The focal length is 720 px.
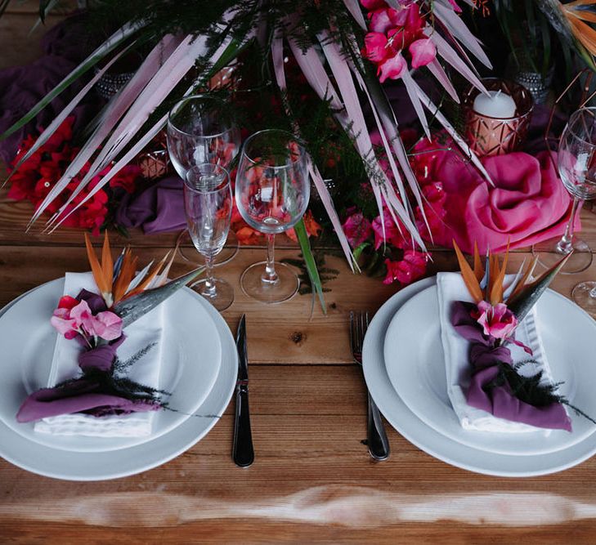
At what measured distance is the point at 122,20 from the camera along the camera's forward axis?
3.27ft

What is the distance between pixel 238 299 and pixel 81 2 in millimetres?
785

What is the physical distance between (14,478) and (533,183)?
82 cm

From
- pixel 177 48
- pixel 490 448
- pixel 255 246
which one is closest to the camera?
pixel 490 448

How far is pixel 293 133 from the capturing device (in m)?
0.94

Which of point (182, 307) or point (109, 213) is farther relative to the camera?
point (109, 213)

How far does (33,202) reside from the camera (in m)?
1.09

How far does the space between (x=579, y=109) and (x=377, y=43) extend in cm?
31

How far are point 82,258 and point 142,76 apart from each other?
0.93ft

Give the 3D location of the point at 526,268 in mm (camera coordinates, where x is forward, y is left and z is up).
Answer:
(1054, -334, 6)

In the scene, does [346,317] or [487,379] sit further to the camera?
[346,317]

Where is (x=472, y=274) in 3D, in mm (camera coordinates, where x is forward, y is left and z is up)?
(924, -224, -2)

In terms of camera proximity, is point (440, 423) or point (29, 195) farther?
point (29, 195)

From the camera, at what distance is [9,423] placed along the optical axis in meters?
0.76

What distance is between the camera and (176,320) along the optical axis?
2.95ft

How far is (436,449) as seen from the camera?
31.0 inches

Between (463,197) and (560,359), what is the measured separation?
1.00ft

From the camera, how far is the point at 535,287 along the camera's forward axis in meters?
0.89

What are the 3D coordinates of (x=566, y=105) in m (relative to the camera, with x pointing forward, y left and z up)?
(1.36, -0.51, 0.32)

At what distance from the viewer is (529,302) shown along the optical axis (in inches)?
35.0

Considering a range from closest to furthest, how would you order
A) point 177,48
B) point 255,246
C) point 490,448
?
point 490,448, point 177,48, point 255,246

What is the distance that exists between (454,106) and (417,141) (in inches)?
3.5

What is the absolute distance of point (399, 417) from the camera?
2.70ft
